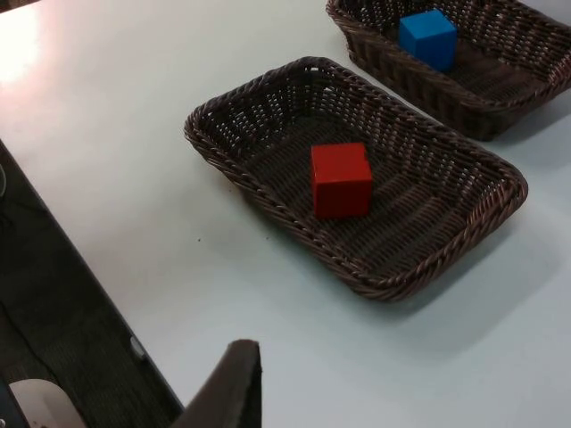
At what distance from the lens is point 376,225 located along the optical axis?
0.508 m

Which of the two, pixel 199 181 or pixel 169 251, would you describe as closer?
pixel 169 251

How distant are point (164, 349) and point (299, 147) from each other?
26.1 centimetres

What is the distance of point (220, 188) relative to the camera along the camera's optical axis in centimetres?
56.3

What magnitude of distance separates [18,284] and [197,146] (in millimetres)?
1152

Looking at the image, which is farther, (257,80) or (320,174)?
(257,80)

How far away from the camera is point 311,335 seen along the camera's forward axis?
44.5cm

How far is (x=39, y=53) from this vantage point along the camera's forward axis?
0.748 metres

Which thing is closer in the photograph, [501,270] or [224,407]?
[224,407]

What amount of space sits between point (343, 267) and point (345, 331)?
6.1 centimetres

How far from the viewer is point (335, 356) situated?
0.432 meters

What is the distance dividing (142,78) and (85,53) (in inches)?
4.27

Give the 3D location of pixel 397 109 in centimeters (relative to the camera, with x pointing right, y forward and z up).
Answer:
(11.3, 54.5, 12.0)

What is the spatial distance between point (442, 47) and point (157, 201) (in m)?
0.371

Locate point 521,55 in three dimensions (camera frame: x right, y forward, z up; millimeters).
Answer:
(286, 662, 210)

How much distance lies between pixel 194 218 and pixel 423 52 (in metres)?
0.331

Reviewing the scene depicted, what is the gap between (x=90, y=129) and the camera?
635 millimetres

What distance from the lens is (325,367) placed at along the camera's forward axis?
0.426m

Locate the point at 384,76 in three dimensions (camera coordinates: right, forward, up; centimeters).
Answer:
(12.0, 65.7, 18.5)

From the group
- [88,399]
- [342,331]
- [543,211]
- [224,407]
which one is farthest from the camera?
[88,399]

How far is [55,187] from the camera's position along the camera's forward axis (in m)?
0.572

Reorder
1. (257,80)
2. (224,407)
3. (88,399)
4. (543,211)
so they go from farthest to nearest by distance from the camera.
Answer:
(88,399), (257,80), (543,211), (224,407)

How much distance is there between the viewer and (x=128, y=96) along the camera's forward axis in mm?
675
